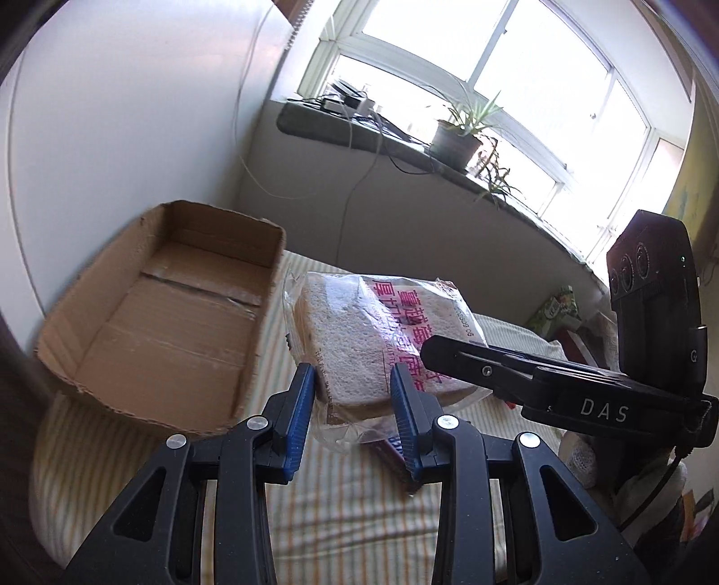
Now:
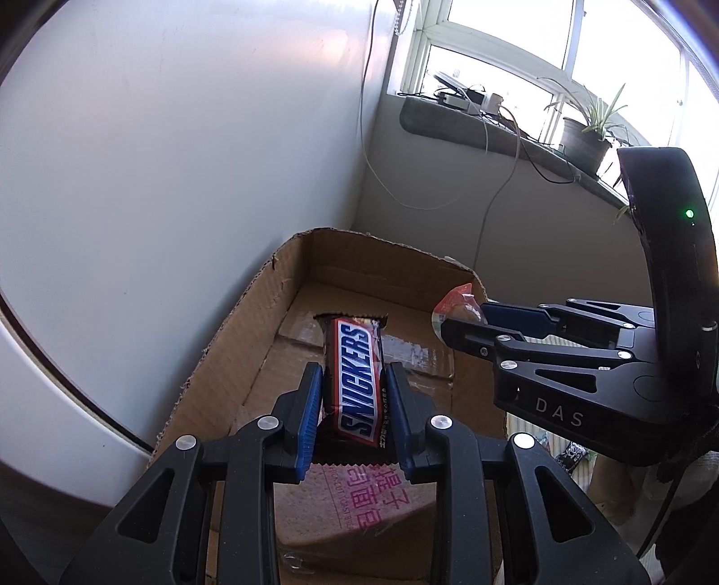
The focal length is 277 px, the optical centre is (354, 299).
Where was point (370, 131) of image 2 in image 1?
[249, 131]
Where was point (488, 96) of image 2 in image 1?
[362, 101]
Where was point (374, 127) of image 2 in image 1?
[254, 128]
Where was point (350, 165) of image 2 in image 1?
[224, 159]
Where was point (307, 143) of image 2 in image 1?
[178, 140]
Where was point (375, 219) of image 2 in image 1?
[251, 209]
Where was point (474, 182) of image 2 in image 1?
[337, 175]
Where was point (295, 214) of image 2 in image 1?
[166, 192]
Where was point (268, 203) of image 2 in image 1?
[144, 180]
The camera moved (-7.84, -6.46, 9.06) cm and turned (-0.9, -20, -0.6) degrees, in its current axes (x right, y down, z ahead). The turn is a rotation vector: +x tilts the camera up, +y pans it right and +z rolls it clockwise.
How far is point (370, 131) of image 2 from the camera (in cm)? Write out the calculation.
Match in image 1: (249, 131)
Lens distortion: too large to triangulate
Depth ≈ 47.1 cm
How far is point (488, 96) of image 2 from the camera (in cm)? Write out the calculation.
Match in image 1: (362, 101)
Lens distortion: too large to triangulate
Depth ≈ 44.1 cm
